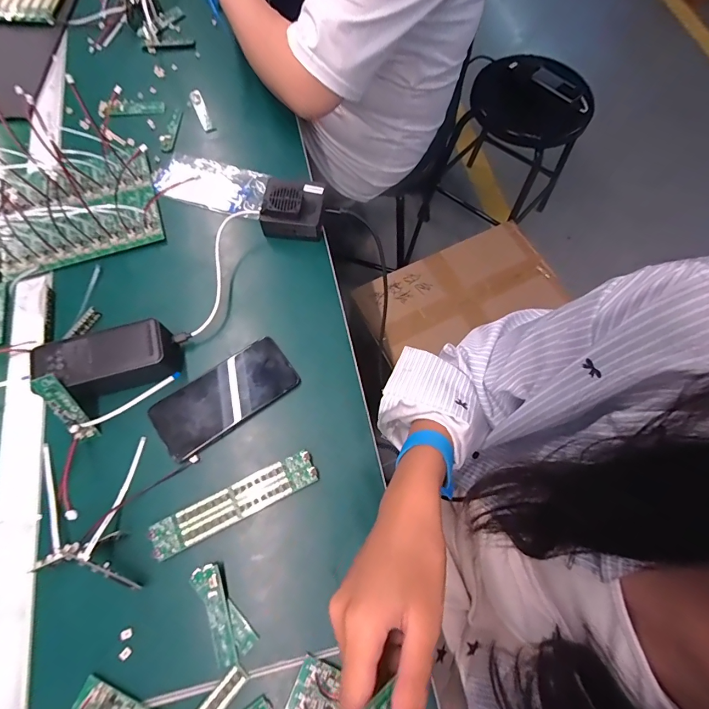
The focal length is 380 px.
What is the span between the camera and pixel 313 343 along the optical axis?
49.0cm

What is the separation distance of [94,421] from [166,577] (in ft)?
0.563

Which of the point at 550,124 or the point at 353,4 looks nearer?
the point at 353,4

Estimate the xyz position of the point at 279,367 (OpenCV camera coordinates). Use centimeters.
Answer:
(-8.6, 1.5, 43.9)

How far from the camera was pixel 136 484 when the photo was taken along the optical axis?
390 mm

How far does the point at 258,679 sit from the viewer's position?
1.109ft

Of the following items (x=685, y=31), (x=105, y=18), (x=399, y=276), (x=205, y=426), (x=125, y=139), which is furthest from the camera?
(x=685, y=31)

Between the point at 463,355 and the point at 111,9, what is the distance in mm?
787

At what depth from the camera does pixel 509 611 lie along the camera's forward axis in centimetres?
43.2

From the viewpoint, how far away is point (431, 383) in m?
0.346

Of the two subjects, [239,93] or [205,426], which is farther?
[239,93]

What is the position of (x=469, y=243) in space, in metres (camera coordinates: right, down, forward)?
(0.291, -0.282, 0.965)

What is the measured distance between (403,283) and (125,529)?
71.2 cm

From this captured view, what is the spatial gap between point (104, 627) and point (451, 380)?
0.390 m

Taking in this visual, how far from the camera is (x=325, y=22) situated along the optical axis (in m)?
0.439

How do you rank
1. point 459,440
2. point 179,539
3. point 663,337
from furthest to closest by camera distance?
1. point 179,539
2. point 459,440
3. point 663,337

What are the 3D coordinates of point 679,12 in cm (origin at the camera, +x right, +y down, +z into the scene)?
(135.7, -142.6, 158.9)

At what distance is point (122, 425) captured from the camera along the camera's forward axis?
411mm

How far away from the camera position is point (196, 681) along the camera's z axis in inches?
13.18

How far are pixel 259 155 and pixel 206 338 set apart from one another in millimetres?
301

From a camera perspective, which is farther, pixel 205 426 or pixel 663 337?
pixel 205 426

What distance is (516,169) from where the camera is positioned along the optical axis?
1306mm

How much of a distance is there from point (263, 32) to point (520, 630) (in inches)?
30.77
